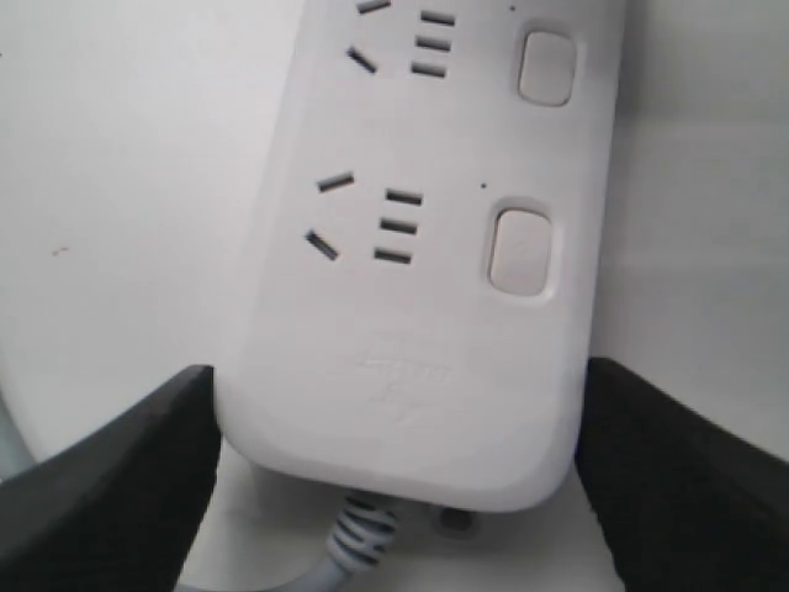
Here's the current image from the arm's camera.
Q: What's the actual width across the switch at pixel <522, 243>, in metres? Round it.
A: Approximately 0.01 metres.
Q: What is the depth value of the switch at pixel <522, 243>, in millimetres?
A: Its depth is about 114 millimetres.
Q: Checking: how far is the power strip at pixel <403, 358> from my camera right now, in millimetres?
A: The power strip at pixel <403, 358> sits about 107 millimetres away.
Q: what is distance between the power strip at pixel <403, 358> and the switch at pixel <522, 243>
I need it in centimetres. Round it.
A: approx 3 centimetres
